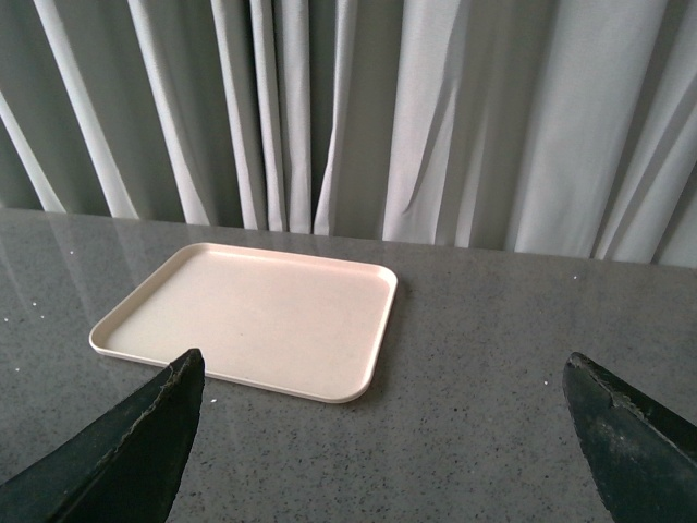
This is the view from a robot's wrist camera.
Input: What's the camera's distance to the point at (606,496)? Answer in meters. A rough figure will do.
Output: 0.09 meters
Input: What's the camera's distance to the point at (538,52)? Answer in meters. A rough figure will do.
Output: 0.49 meters
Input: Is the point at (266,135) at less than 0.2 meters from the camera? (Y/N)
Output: N
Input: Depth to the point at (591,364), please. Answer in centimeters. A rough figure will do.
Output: 9 centimeters
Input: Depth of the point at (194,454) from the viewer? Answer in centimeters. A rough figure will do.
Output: 35 centimeters
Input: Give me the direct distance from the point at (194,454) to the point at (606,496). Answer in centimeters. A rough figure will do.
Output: 33 centimeters
